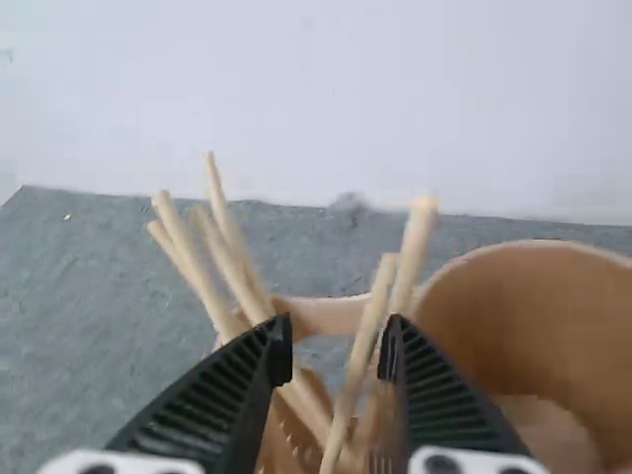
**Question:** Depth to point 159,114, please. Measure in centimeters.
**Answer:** 46.2 cm

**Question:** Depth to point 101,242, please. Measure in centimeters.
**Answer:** 47.3 cm

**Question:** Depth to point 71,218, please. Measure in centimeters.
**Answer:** 51.5 cm

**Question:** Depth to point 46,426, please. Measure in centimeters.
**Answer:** 33.0 cm

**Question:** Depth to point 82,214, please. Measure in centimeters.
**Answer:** 51.7 cm

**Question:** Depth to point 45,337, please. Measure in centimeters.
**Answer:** 39.2 cm

